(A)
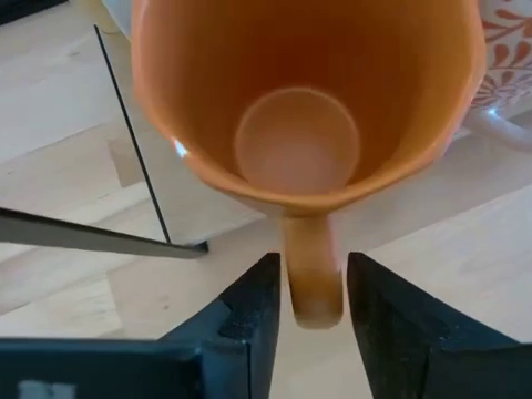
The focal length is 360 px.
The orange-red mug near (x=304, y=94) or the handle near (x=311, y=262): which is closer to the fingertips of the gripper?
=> The handle
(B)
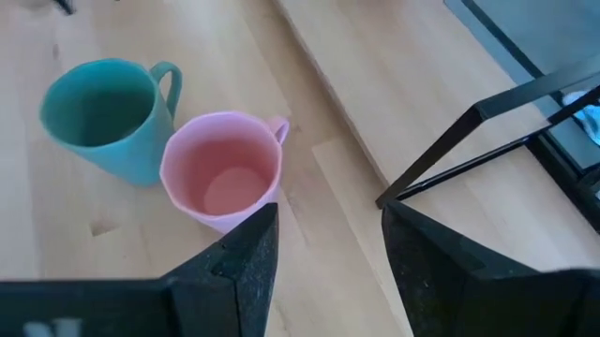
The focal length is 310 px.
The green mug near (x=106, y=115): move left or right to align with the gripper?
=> Right
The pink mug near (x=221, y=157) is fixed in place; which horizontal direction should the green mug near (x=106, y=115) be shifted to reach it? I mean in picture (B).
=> Right
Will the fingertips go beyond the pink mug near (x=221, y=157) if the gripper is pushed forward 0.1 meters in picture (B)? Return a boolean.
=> False
